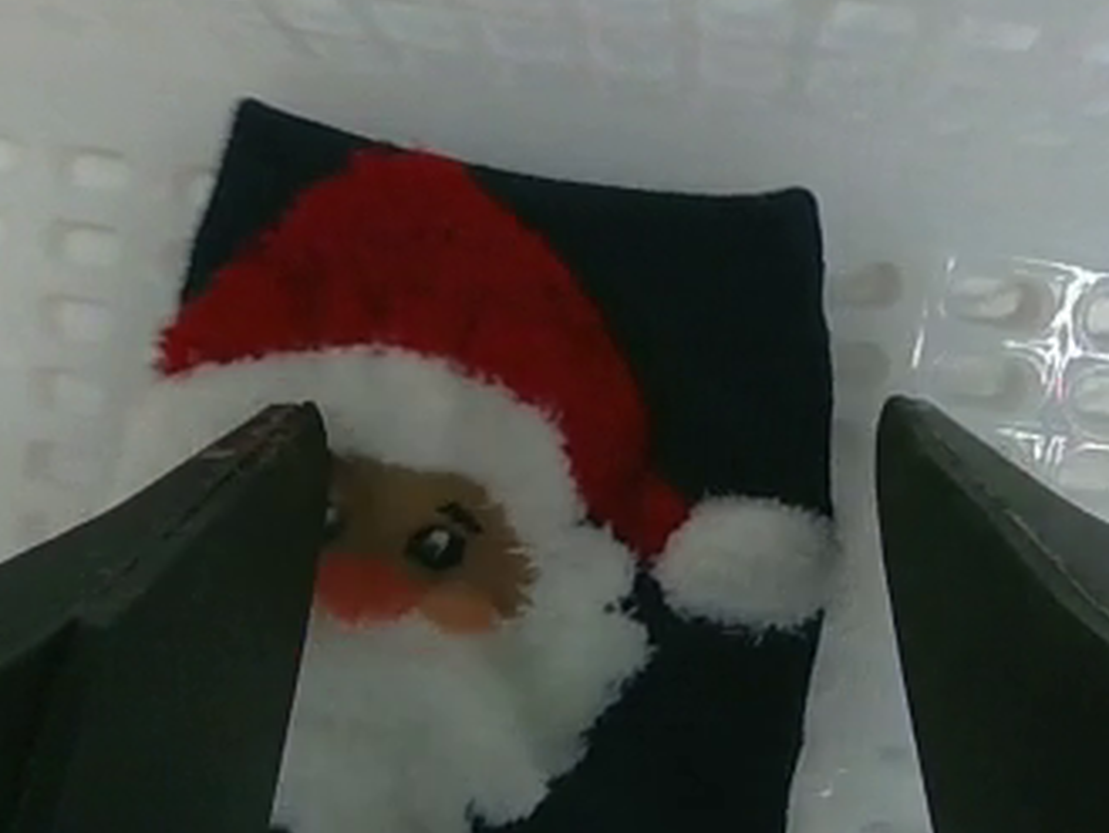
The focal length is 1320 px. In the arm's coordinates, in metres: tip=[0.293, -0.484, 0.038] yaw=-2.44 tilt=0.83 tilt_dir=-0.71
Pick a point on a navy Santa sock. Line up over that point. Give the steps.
Navy Santa sock: at (470, 301)
Spot straight below the gripper: (595, 441)
Offset right in the image ~ -0.013 m
Offset up in the image ~ 0.016 m
Image right, in the arm's axes = (cos(yaw), sin(yaw)) = (cos(-2.44), sin(-2.44)) = (-0.764, -0.645)
Image up, in the arm's axes = (-sin(yaw), cos(yaw)) = (0.645, -0.764)
Move = offset right * image right + offset up * image up = -0.013 * (-0.764, -0.645) + 0.016 * (0.645, -0.764) = (0.020, -0.004) m
New position = tip + move = (0.293, -0.484) + (0.020, -0.004) = (0.313, -0.488) m
Length of the move = sqrt(0.020**2 + (-0.004)**2) = 0.02040 m
Lined up before the move (within 0.02 m)? 0.02040 >= 0.02, so no
